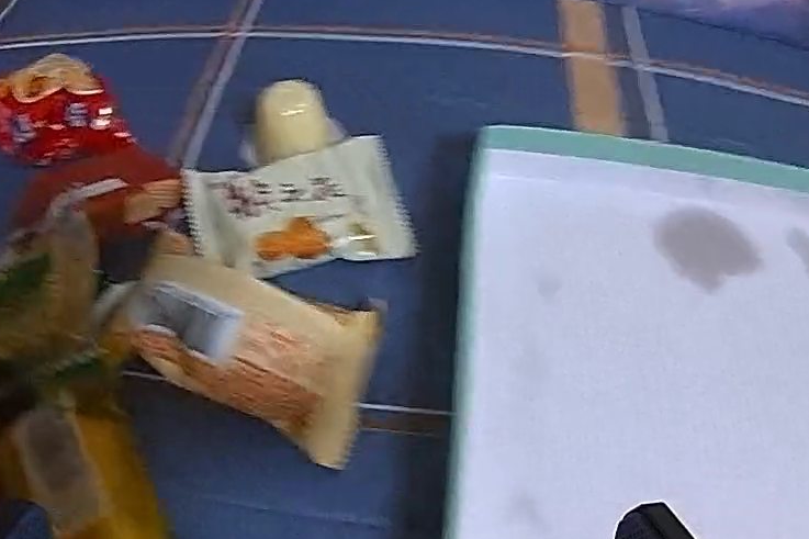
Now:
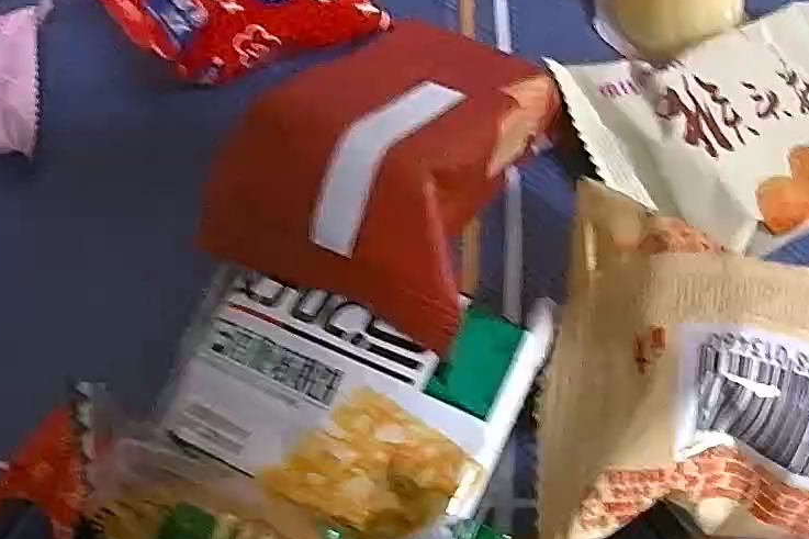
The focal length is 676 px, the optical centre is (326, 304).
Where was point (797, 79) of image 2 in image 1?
[324, 181]
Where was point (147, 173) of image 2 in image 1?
[4, 208]
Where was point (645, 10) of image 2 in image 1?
[259, 143]
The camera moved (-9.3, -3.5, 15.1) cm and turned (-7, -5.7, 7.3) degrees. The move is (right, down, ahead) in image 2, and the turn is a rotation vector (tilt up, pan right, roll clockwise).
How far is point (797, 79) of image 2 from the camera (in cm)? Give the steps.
Match in image 1: (324, 181)
Lens distortion: too large to triangulate
Depth by eye ≈ 12.5 cm
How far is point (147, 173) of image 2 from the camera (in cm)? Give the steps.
Match in image 1: (4, 208)
Lens distortion: too large to triangulate
Depth by eye ≈ 17.5 cm
